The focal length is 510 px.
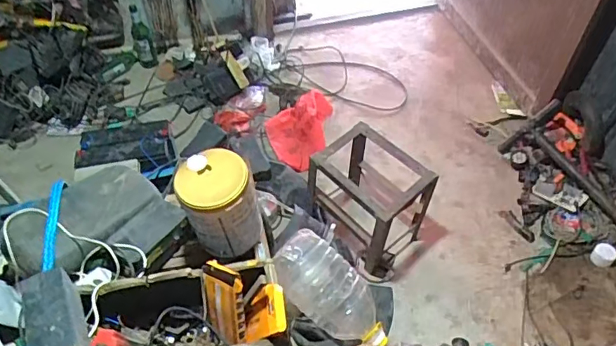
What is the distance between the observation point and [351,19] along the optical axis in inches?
80.90

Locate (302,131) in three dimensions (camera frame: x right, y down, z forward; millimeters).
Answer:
(-17, -133, 1619)

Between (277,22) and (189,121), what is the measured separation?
56.4 centimetres

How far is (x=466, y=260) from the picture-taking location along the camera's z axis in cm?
144.2

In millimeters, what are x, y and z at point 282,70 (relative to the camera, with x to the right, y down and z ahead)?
(-96, -384, 1897)

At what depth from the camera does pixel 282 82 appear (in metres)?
1.86

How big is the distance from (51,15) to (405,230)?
1.33m

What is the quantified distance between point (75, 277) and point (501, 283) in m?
1.08

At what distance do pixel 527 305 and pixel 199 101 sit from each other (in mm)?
1207

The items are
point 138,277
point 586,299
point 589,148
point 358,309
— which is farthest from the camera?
point 589,148

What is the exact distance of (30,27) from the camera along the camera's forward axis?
1.66m

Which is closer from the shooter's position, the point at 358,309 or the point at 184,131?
the point at 358,309

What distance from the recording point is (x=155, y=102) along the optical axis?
1778 millimetres

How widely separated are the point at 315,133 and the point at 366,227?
366mm

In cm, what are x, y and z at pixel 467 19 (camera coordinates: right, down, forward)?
(57.6, -55.6, 183.4)

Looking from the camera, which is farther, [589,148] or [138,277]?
[589,148]

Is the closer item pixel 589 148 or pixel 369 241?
pixel 369 241

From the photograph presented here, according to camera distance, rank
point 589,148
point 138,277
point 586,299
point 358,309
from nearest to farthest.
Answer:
point 138,277
point 358,309
point 586,299
point 589,148

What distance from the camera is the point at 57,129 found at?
1728 mm

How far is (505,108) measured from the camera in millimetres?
1909

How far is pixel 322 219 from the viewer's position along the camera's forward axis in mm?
1463

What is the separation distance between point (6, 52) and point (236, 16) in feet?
2.63

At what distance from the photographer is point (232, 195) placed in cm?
83.4
